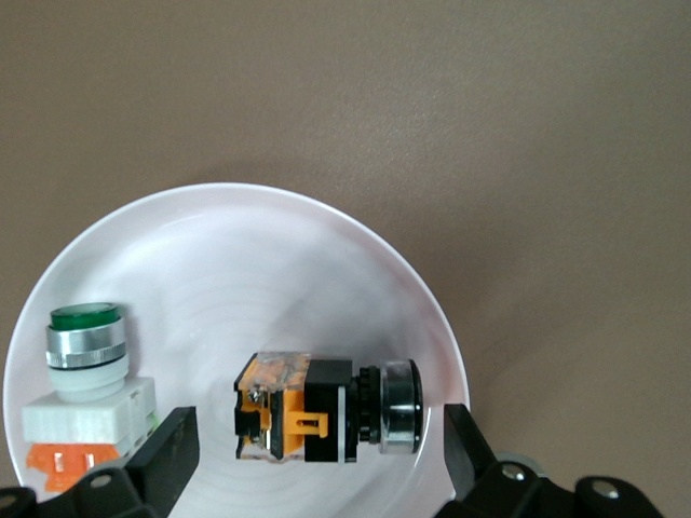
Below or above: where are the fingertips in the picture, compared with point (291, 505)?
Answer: above
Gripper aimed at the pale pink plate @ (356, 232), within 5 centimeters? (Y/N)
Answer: N
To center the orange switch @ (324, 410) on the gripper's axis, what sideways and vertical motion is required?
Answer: 0.2 centimeters right / 0.7 centimeters up
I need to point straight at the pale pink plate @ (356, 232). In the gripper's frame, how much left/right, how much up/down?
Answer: 1.4 centimeters right / 7.0 centimeters up
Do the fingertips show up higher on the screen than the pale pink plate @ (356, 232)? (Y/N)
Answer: N
